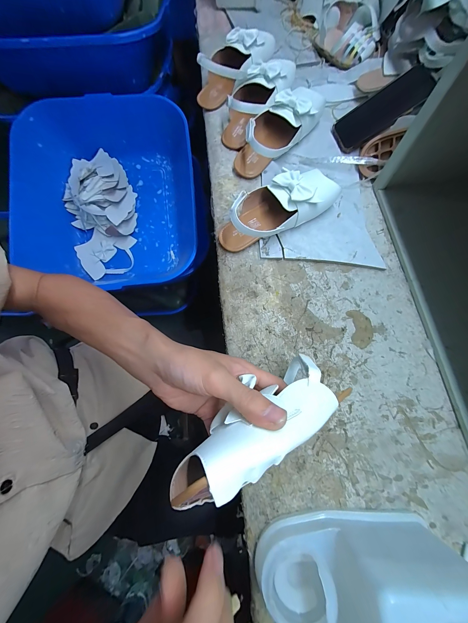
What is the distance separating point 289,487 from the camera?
0.987 feet

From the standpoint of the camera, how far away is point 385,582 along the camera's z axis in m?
0.193

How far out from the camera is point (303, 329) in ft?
1.191

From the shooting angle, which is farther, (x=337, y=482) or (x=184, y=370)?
(x=337, y=482)

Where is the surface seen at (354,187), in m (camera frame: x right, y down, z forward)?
(0.219, -0.226, 0.421)

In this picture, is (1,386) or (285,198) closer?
(1,386)

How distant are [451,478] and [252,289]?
365 mm

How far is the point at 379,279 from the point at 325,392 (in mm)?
254

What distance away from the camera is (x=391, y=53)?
44.1 centimetres

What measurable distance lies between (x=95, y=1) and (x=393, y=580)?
111.9cm

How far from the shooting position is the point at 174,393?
230 millimetres

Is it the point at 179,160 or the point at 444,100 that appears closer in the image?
the point at 444,100

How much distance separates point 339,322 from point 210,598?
1.079 feet

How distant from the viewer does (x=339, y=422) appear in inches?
12.74

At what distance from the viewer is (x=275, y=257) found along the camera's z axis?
0.392 metres

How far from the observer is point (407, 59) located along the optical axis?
0.434 metres

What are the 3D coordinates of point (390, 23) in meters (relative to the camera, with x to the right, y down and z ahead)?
(0.305, -0.564, 0.452)

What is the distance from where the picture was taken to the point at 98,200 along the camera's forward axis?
2.433 ft

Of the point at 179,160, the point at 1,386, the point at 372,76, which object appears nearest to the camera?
the point at 1,386

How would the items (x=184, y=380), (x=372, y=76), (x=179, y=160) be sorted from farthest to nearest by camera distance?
1. (x=179, y=160)
2. (x=372, y=76)
3. (x=184, y=380)

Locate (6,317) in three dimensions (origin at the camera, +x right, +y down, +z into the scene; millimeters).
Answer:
(-888, 23, 902)

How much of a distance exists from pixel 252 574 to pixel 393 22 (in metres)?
0.936

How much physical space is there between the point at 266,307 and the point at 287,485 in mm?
246
